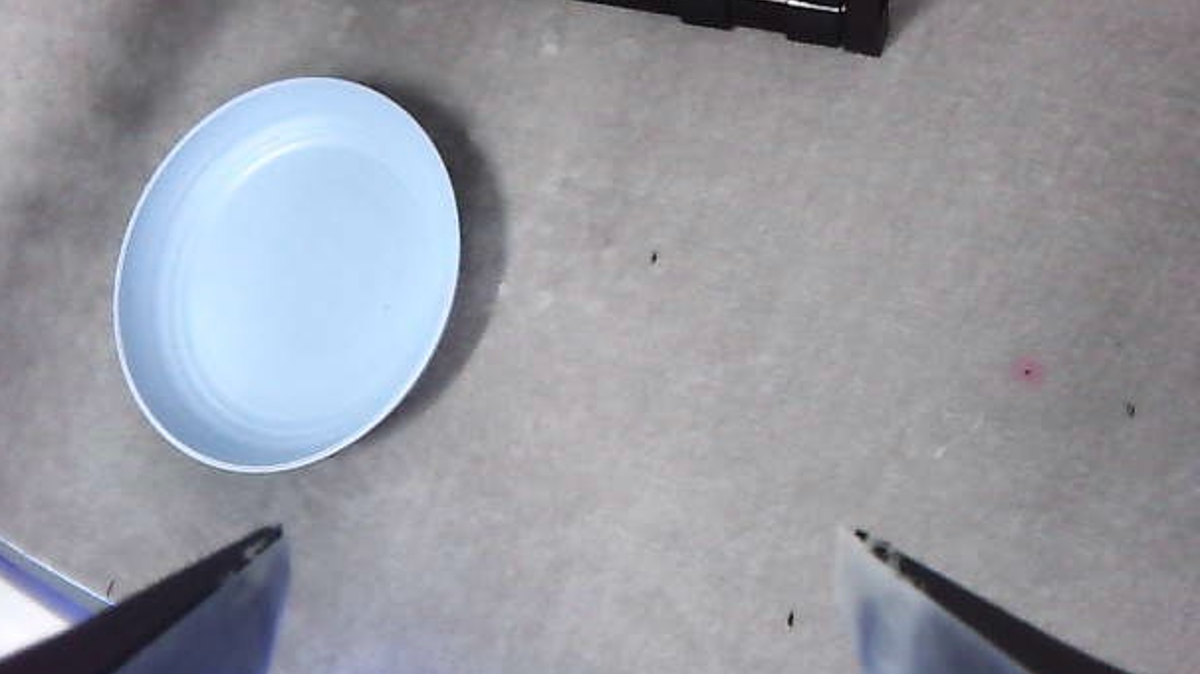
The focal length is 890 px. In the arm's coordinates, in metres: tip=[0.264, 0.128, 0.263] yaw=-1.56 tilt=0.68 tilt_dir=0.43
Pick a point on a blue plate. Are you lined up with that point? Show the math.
Blue plate: pixel (290, 266)
Spot straight below the gripper: (770, 584)
Offset right in the image ~ -0.239 m
Offset up in the image ~ 0.161 m
Image right, in the arm's axes = (cos(yaw), sin(yaw)) = (cos(-1.56), sin(-1.56)) = (0.011, -1.000)
Image up, in the arm's axes = (-sin(yaw), cos(yaw)) = (1.000, 0.011)
Move = offset right * image right + offset up * image up = -0.239 * (0.011, -1.000) + 0.161 * (1.000, 0.011) = (0.158, 0.241) m
Target = tip + move = (0.264, 0.128) + (0.158, 0.241) = (0.422, 0.369) m
Distance to move = sqrt(0.158**2 + 0.241**2) = 0.288 m
Lined up (within 0.02 m)? 0.288 >= 0.02, so no
